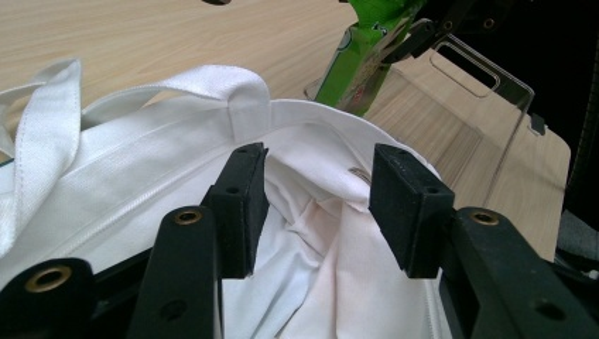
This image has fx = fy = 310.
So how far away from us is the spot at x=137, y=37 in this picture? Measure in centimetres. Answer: Its depth is about 32.6cm.
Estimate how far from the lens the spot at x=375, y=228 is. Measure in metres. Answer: Roughly 0.199m.
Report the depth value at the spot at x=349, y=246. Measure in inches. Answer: I'd say 8.0in.
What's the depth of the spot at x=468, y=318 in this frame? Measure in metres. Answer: About 0.066m from the camera.
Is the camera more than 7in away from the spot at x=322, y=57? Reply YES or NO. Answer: YES
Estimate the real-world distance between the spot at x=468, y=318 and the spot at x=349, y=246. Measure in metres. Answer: Just about 0.139m.
